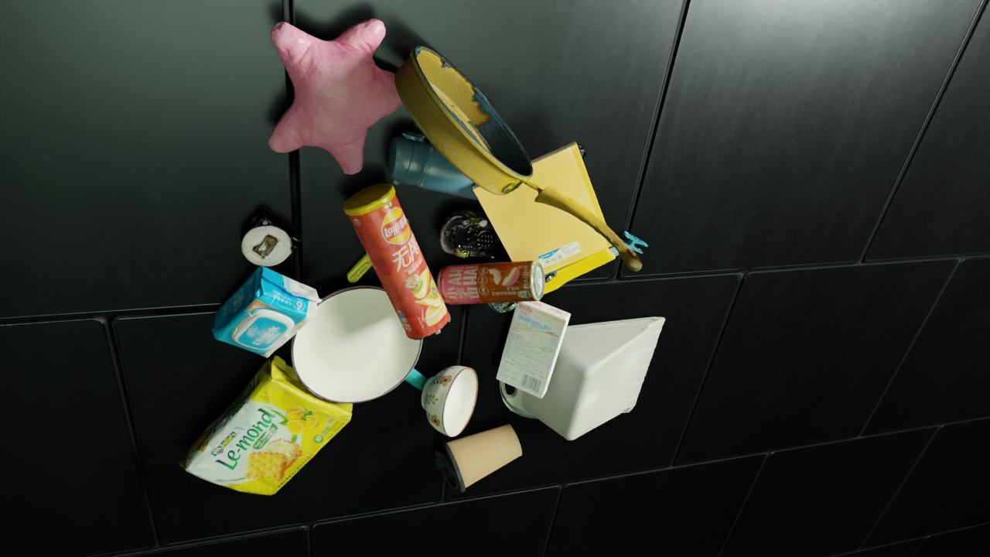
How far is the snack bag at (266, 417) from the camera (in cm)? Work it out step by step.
Edge pixels: (292, 368), (195, 476)
Real span ≈ 22.4 cm
Span in pixels = √((292 − 195)² + (476 − 368)²) = 145 px
Focal length ≈ 710 px
Distance = focal length × real span ÷ span in pixels = 710 × 22.4 ÷ 145 = 109.7 cm
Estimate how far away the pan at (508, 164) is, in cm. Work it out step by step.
Edge pixels: (413, 49), (635, 271)
Real span ≈ 36.0 cm
Span in pixels = √((635 − 413)² + (271 − 49)²) = 314 px
Distance = focal length × real span ÷ span in pixels = 710 × 36.0 ÷ 314 = 81.4 cm
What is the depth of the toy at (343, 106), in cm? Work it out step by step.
Edge pixels: (355, 25), (354, 174)
Real span ≈ 17.6 cm
Span in pixels = √((355 − 354)² + (174 − 25)²) = 149 px
Distance = focal length × real span ÷ span in pixels = 710 × 17.6 ÷ 149 = 83.9 cm
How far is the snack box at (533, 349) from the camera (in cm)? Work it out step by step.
Edge pixels: (544, 303), (517, 389)
Real span ≈ 14.5 cm
Span in pixels = √((544 − 517)² + (389 − 303)²) = 90 px
Distance = focal length × real span ÷ span in pixels = 710 × 14.5 ÷ 90 = 114.4 cm
